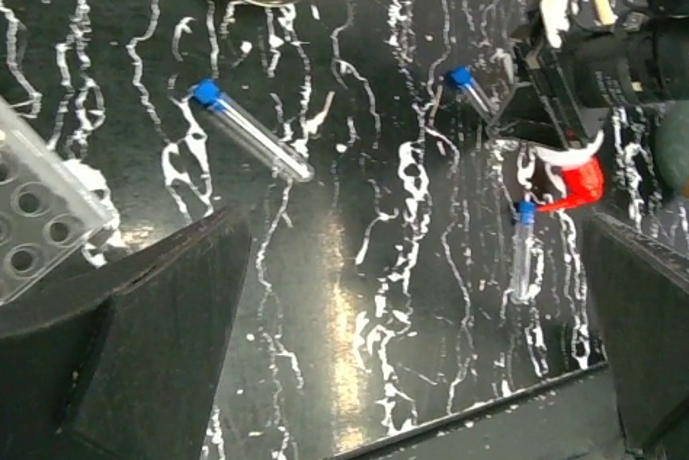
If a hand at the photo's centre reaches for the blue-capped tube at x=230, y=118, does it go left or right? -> left
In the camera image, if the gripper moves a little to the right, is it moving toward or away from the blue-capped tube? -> away from
